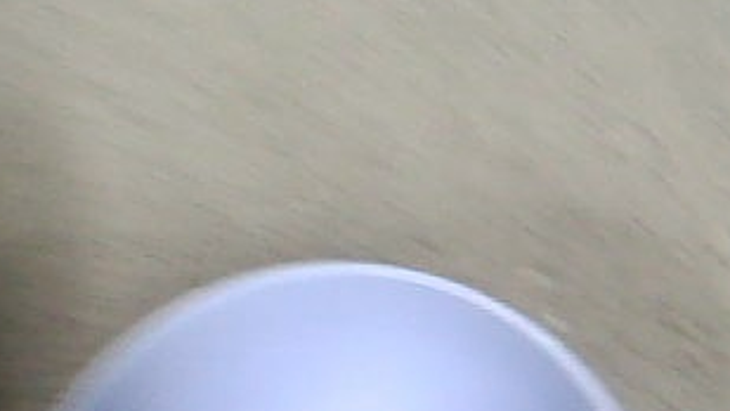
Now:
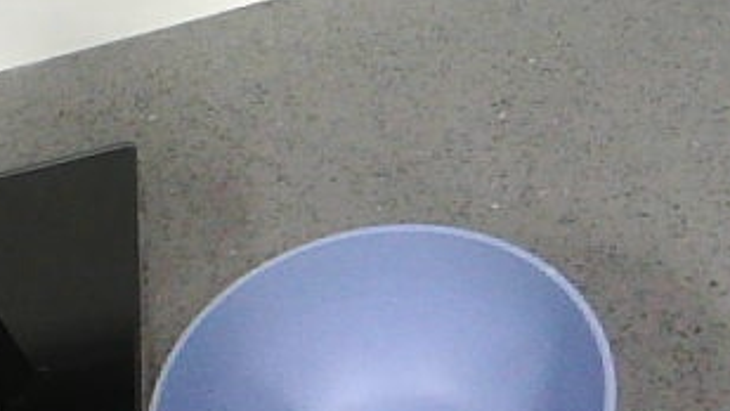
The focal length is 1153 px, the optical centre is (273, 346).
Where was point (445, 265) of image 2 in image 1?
[389, 318]
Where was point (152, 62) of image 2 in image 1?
out of view
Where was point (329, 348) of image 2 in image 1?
out of view
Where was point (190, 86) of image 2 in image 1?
out of view
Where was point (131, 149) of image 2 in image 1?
out of view
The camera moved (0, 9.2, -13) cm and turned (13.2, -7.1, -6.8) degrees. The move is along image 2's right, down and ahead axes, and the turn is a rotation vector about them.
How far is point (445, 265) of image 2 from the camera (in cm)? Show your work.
Same point in image 1: (389, 318)
Lens distortion: small
Without the rotation = (389, 318) rotated by (-13.2, 7.1, 6.8) degrees = (527, 613)
Parallax in y = 613 - 265 = 348 px
Pixels from centre = 613 - 346 = 267 px
Depth = (focal length * move down - pixels from centre * move ahead) / parallax = (1153 * 9.2 - 267 * (-13)) / 348 = (10607.6 - (-3471)) / 348 = 14078.6 / 348 = 40.5 cm
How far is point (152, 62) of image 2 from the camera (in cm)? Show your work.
Same point in image 1: out of view, so can't triangulate
Depth by eye: about 63.4 cm
